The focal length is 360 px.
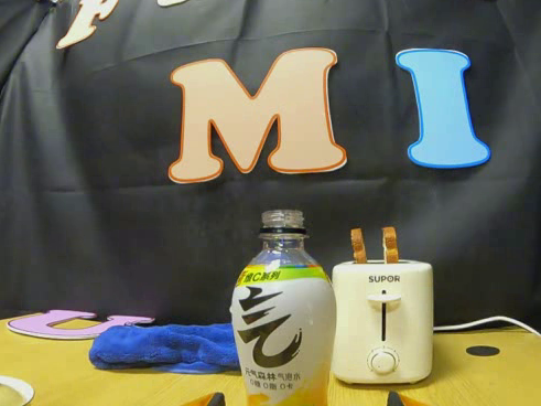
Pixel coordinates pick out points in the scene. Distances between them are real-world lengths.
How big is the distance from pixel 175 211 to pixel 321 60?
49.3 cm

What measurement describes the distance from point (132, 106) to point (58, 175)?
0.276m

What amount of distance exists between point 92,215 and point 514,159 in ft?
3.178

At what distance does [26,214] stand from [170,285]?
48.3 cm

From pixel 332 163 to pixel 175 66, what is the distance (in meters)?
0.475

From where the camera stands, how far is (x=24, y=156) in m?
0.824

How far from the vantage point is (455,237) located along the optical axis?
2.093ft

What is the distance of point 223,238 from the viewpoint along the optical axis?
73.2 cm

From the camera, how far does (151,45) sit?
0.820 m

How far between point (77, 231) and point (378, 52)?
0.843m

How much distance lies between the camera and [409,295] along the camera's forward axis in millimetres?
383

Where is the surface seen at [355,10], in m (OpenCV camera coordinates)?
(0.183, -0.535, 0.721)

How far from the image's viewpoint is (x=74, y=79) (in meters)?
0.843

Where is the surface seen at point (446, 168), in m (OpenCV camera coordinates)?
(0.354, -0.089, 0.654)

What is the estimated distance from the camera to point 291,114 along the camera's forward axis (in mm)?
731

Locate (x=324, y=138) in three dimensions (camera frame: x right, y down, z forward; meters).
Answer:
(0.108, -0.152, 0.713)

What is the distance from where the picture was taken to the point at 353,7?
2.371ft

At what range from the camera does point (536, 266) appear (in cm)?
60.0
